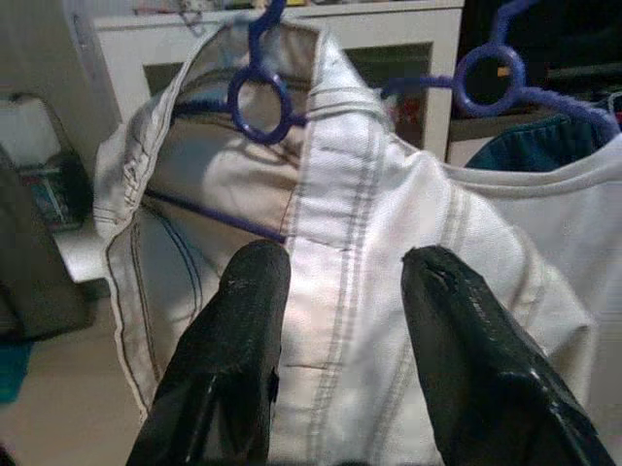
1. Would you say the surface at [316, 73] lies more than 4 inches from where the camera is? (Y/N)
Y.
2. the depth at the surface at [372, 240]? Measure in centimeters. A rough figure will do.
15 centimeters.
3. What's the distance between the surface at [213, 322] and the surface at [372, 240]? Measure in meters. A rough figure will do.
0.10 meters.
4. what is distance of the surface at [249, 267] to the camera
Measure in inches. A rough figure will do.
3 inches.
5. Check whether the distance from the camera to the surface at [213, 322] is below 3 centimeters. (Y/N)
N.
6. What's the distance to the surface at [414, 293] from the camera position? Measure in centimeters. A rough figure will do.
9 centimeters.
